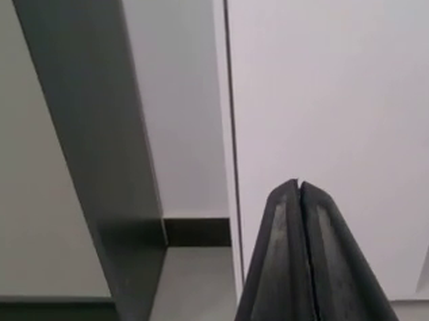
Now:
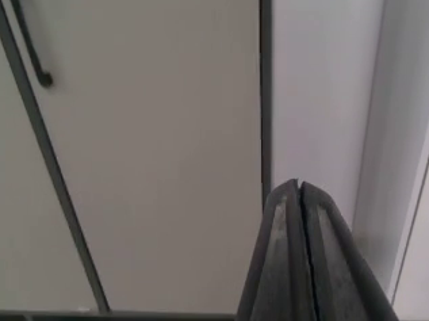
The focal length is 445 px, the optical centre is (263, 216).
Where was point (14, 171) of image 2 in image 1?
out of view
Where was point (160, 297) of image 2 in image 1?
out of view
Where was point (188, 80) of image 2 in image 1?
out of view
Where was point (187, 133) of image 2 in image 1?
out of view
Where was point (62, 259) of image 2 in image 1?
out of view
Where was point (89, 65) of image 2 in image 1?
out of view
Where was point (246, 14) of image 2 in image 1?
out of view
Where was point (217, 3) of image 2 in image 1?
out of view
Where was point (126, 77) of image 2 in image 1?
out of view
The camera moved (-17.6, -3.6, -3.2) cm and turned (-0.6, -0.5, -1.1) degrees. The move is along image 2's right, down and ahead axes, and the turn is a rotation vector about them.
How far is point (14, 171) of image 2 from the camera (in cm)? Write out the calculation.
Match in image 1: out of view, so can't triangulate
Depth by eye: about 42.1 cm
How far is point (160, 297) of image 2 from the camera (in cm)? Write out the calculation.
Match in image 1: out of view, so can't triangulate
Depth by eye: about 53.2 cm
